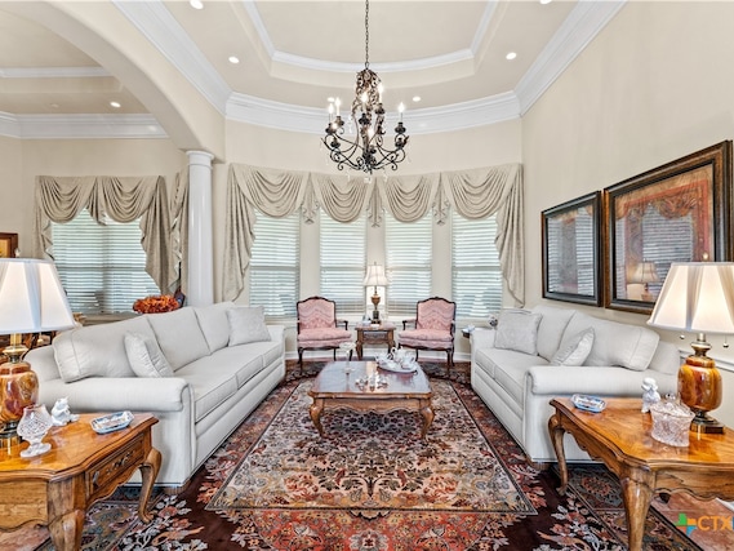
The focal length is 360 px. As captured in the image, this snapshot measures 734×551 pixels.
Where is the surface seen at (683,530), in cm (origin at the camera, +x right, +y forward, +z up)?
(168, 188, -136)

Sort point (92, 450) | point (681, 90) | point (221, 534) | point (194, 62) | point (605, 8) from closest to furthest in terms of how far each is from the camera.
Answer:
1. point (92, 450)
2. point (221, 534)
3. point (681, 90)
4. point (605, 8)
5. point (194, 62)

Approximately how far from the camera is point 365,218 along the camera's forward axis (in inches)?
230

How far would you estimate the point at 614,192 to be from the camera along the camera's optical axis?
3126 mm

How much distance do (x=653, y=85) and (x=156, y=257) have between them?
20.0 feet

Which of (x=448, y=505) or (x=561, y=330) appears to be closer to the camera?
(x=448, y=505)

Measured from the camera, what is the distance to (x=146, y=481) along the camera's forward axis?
2.00 meters

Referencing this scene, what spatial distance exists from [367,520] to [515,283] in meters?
3.92

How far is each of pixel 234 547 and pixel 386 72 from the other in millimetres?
5175

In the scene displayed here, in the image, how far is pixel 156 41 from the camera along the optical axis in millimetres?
3670

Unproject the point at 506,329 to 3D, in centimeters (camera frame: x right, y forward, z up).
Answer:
(156, 397, -61)

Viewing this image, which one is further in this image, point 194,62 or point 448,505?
point 194,62

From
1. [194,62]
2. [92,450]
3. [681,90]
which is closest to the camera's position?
[92,450]

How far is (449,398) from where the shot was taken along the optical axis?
3949mm

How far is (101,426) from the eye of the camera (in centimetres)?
178

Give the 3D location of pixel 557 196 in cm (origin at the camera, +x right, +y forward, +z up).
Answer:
(223, 414, 92)

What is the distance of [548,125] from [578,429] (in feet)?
12.1

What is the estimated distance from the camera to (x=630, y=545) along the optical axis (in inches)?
59.7

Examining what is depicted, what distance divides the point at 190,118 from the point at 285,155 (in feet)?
5.02

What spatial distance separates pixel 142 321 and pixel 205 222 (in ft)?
7.19

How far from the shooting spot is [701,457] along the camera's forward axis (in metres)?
1.48

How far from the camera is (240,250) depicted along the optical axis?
5.33 metres

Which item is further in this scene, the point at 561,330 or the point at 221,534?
the point at 561,330
